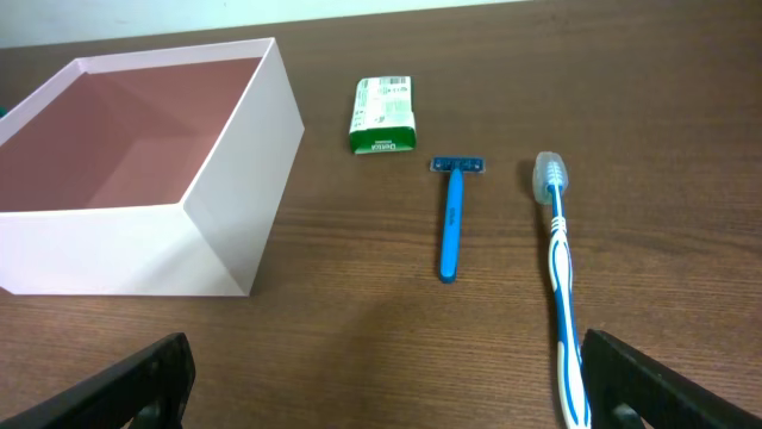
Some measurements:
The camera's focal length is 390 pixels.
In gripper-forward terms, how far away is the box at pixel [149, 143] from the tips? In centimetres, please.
32.8 centimetres.
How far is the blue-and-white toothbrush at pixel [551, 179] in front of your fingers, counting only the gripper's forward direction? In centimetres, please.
Close to 18.3 centimetres.
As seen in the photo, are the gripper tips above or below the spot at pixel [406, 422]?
The gripper tips appear above the spot at pixel [406, 422] in the photo.
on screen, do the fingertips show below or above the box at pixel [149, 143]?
In the frame, the fingertips are below the box at pixel [149, 143].
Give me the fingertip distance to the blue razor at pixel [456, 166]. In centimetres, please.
Distance is 23.5 centimetres.
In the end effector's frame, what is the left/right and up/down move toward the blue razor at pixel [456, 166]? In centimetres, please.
Go 6.2 centimetres right and 2.3 centimetres down.
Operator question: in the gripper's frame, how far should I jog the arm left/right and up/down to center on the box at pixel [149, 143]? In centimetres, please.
Go 24.5 centimetres left and 3.1 centimetres down.
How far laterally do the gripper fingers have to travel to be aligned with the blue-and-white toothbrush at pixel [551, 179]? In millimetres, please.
Something like 120 millimetres right.
